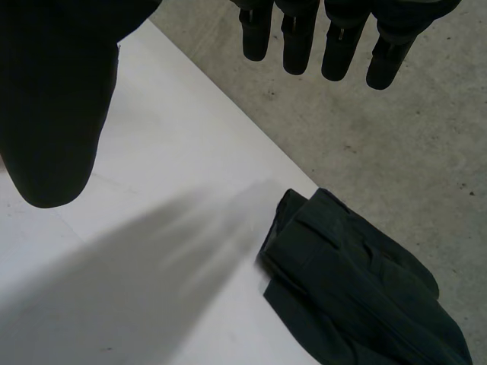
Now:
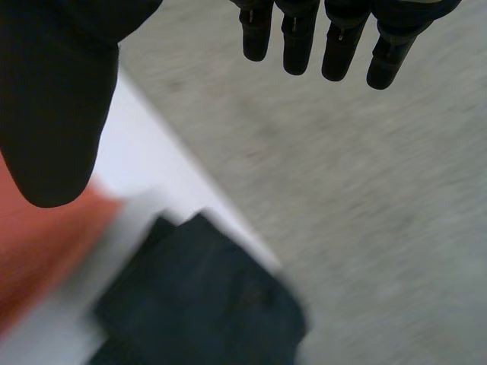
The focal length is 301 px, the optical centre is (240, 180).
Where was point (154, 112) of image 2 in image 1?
[255, 122]
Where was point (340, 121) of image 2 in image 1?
[436, 100]
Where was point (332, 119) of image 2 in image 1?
[426, 100]
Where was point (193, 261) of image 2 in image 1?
[332, 219]
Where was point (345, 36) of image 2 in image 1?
on the gripper
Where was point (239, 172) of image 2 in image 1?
[338, 165]
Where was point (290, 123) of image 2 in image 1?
[383, 111]
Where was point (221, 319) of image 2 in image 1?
[367, 262]
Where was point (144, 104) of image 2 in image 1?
[246, 117]
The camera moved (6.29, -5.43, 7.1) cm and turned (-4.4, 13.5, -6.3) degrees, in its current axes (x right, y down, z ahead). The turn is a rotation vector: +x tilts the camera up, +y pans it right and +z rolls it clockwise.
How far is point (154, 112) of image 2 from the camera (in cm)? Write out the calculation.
Same point in image 1: (255, 122)
Lens distortion: small
Corrected for the turn = (255, 122) rotated by (4.4, -13.5, 6.3) degrees = (191, 95)
Shift in x = 191 - 154 = 37 px
Pixels from centre = 191 - 240 = -49 px
Depth = (focal length * move right - pixels from centre * move ahead) / shift = (301 * 6.29 - (-49) * 7.1) / 37 = (1893.29 - (-347.9)) / 37 = 2241.19 / 37 = 60.6 cm
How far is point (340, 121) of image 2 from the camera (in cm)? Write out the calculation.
Same point in image 1: (436, 100)
Lens distortion: small
Corrected for the turn = (436, 100) rotated by (4.4, -13.5, 6.3) degrees = (357, 102)
Shift in y = 102 - 121 = -19 px
Pixels from centre = 102 - 180 = -78 px
Depth = (focal length * move down - pixels from centre * move ahead) / shift = (301 * (-5.43) - (-78) * 7.1) / (-19) = (-1634.43 - (-553.8)) / (-19) = -1080.63 / (-19) = 56.9 cm
